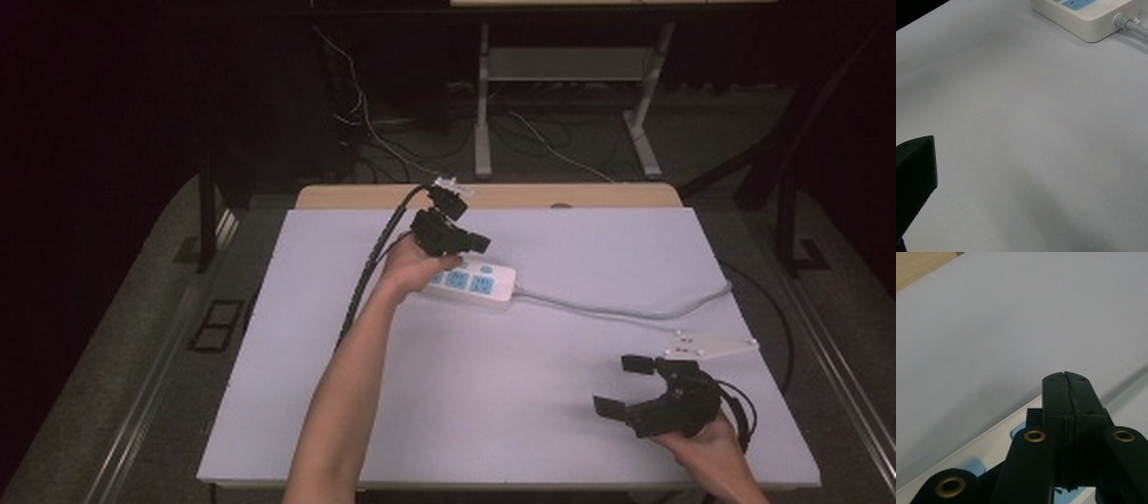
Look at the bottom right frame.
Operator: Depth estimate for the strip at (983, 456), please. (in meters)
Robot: The depth is 0.160 meters.
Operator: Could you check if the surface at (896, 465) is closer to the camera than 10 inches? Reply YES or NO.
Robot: YES
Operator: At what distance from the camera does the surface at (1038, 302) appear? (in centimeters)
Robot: The depth is 26.9 centimeters.
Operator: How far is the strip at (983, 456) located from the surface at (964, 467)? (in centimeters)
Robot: Looks like 1.2 centimeters.
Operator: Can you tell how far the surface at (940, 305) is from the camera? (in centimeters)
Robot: Approximately 25.1 centimeters.
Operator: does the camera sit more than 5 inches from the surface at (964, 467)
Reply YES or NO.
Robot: YES
